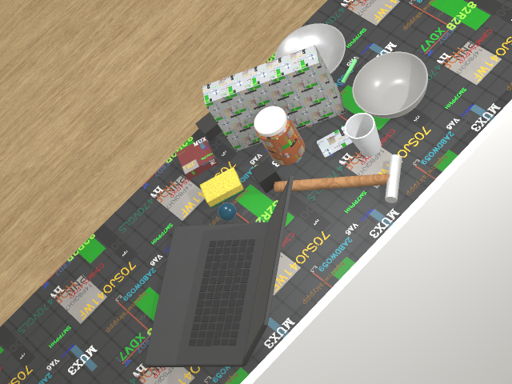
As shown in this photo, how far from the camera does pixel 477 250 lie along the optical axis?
9.949 feet

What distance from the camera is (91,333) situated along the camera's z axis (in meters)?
3.216

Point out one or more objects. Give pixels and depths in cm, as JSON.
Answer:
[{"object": "sponge", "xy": [222, 187], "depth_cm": 327.0}, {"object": "bowl", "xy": [390, 85], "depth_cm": 328.6}]

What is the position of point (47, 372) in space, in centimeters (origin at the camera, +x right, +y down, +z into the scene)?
(-46.9, 40.6, 320.1)

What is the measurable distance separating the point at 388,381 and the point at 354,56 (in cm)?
79.8

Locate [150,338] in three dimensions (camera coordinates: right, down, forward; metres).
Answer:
(-0.234, 0.322, 3.138)

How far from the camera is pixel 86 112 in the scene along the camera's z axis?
14.725 ft

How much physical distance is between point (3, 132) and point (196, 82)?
2.197 ft

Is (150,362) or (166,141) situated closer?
(150,362)

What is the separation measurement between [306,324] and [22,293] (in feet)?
5.344

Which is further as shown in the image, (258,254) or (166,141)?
(166,141)

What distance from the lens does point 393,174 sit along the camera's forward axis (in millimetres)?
3122

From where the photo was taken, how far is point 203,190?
328.4cm

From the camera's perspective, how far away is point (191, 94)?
4.369 meters

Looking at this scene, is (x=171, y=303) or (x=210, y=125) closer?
(x=171, y=303)

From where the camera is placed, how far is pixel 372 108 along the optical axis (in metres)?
3.253

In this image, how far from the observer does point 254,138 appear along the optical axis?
10.896 feet

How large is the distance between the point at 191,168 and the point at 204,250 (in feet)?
0.743
